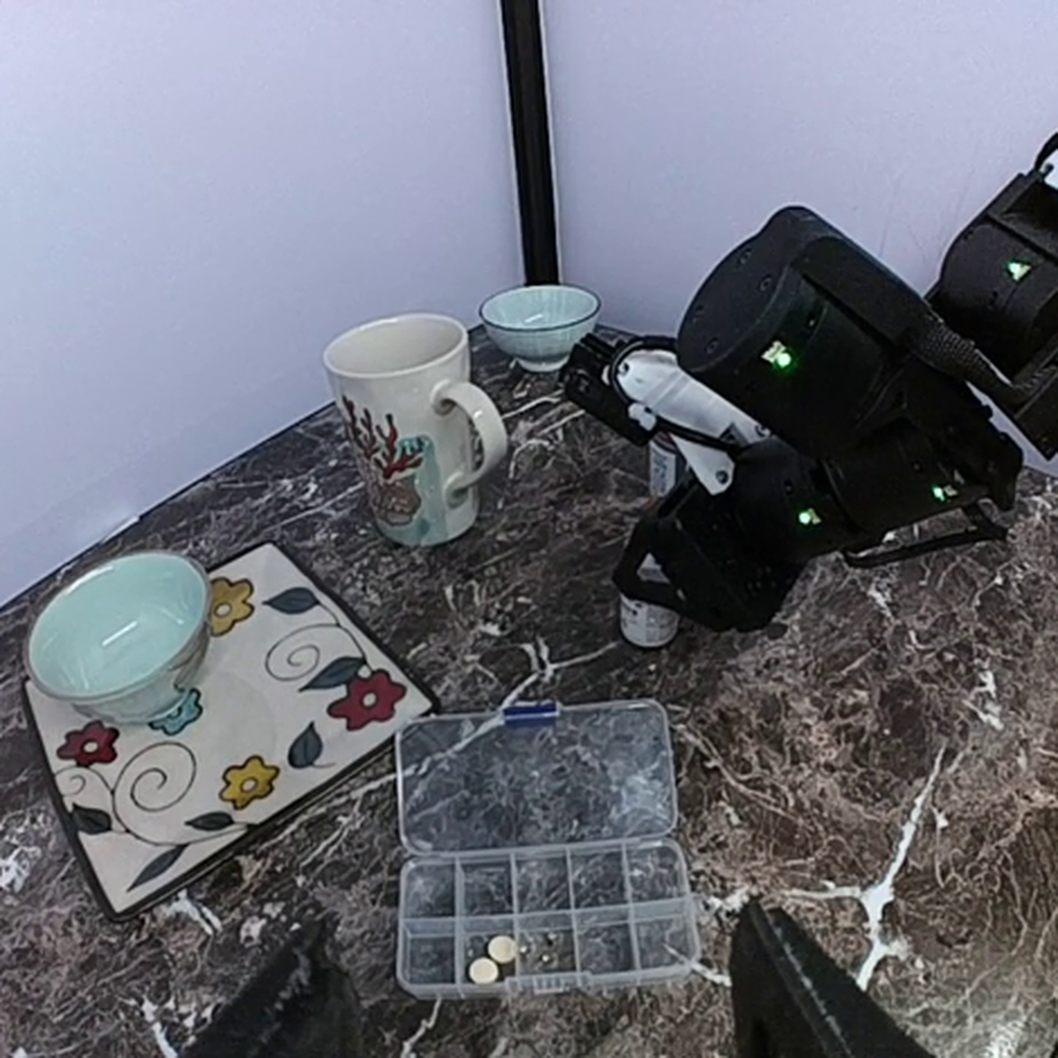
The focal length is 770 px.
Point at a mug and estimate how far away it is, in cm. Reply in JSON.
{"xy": [401, 431], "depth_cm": 46.4}
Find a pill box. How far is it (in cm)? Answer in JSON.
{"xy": [543, 865], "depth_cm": 34.1}
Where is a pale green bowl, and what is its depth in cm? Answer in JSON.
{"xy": [115, 638], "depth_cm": 42.0}
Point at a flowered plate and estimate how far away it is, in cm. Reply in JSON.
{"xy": [311, 721], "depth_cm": 40.6}
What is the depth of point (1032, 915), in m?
0.279
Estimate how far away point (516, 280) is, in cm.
89.2
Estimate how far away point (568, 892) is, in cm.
32.9
